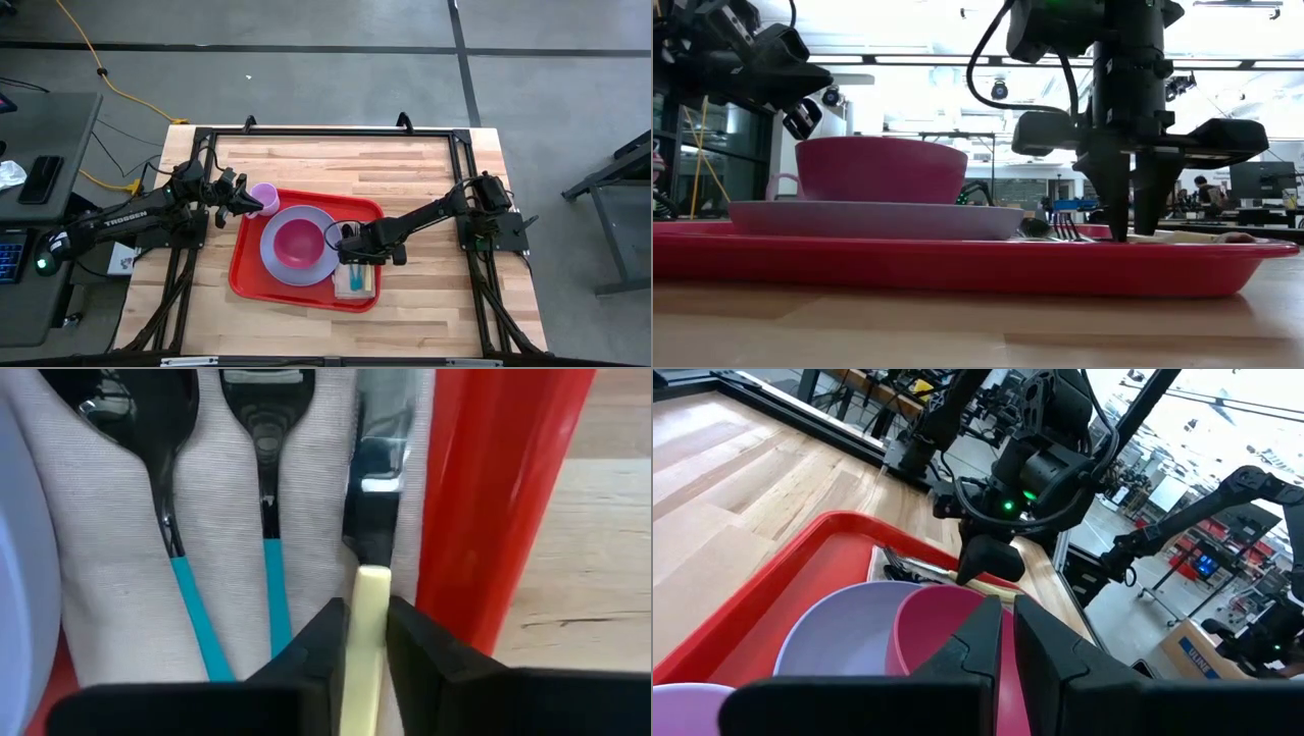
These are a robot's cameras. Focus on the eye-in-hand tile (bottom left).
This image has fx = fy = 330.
For the next grasp on the fork at (262,460), shift left or shift right? left
What's the vertical misalignment between the gripper heading and the cream-handled knife at (369,582), seen in the wrist cam in inches? 0.5 up
What left-right shift would put the TCP in line with the spoon at (163,465) in inches? 2.3 to the left
In the image, to point at the fork at (262,460), up or down for the end effector? up
